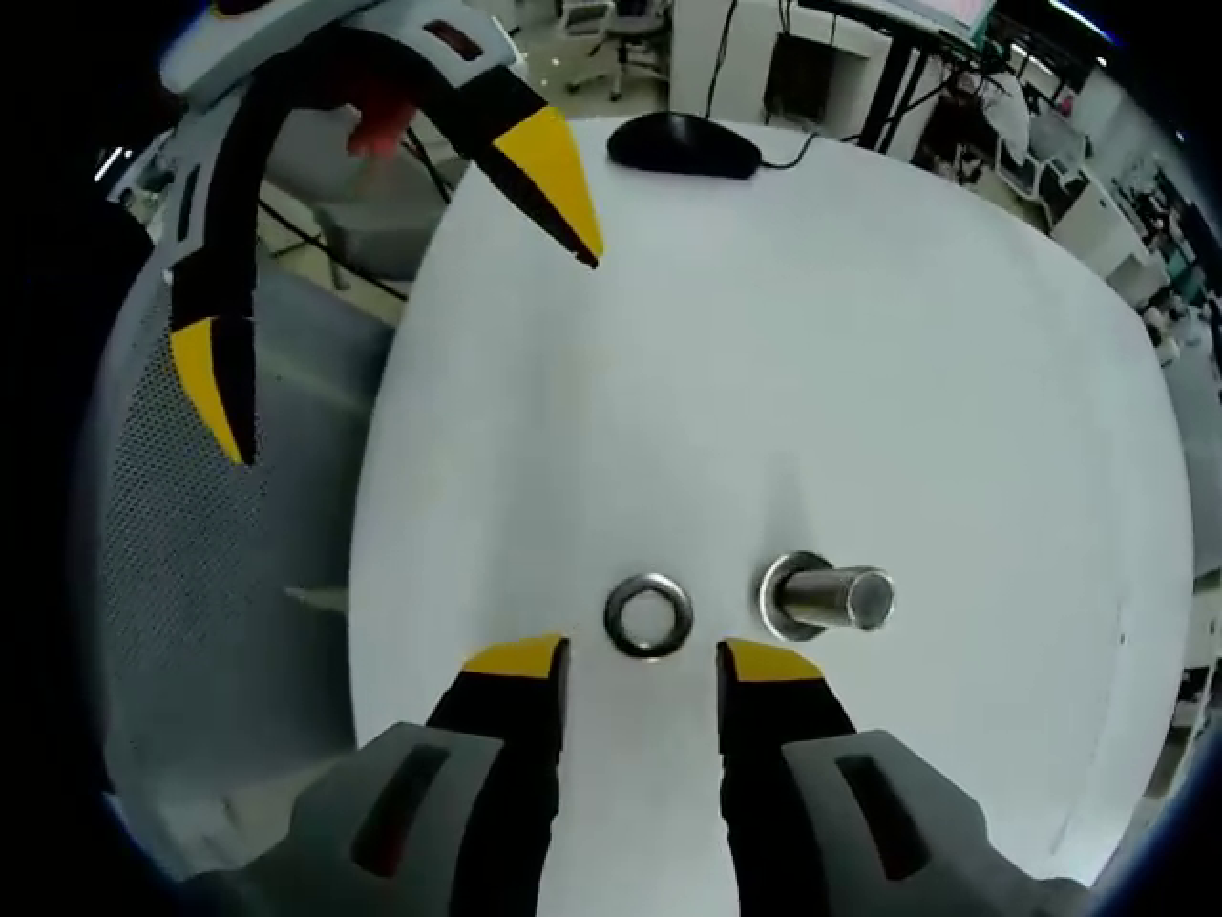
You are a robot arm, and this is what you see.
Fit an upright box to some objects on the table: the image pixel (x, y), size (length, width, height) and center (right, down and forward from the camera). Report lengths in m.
1. metal peg with base: [799, 595]; [0.033, 0.028, 0.067]; [0.068, 0.048, 0.120] m

